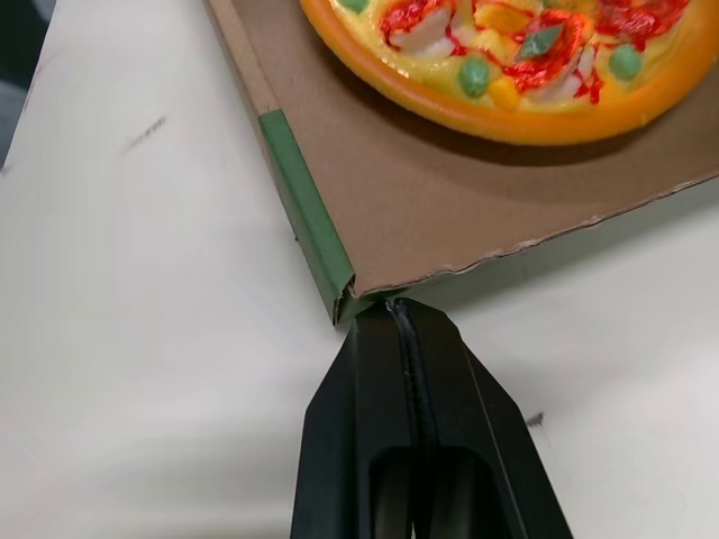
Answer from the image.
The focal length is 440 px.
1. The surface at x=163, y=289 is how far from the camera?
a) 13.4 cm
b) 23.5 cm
a
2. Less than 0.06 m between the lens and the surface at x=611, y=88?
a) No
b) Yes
a
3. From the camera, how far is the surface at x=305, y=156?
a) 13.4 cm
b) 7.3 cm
a
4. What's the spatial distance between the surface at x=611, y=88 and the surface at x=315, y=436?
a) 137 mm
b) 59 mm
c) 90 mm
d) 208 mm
a
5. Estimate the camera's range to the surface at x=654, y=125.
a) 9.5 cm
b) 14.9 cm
b
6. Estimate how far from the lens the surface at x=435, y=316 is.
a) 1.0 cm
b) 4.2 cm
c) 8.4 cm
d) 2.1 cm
c
